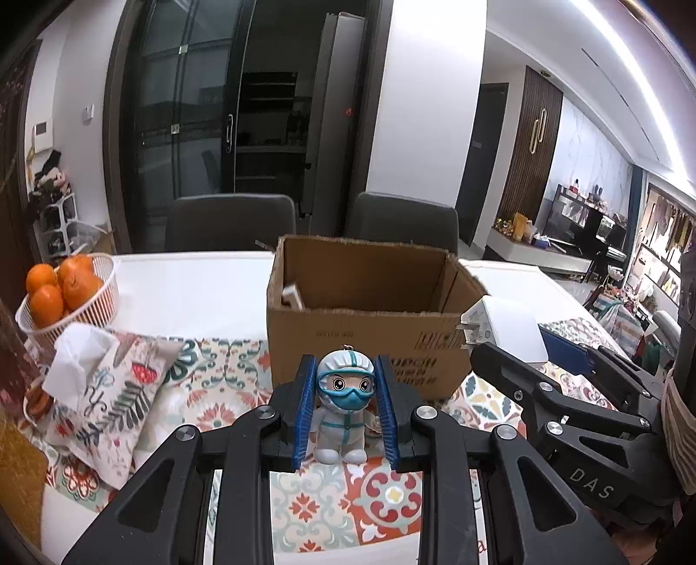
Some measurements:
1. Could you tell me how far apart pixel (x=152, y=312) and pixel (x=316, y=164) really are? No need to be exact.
136 cm
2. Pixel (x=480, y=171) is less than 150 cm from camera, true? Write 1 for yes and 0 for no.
0
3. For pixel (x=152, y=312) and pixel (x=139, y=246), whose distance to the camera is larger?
pixel (x=139, y=246)
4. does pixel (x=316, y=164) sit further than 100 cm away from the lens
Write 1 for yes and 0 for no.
1
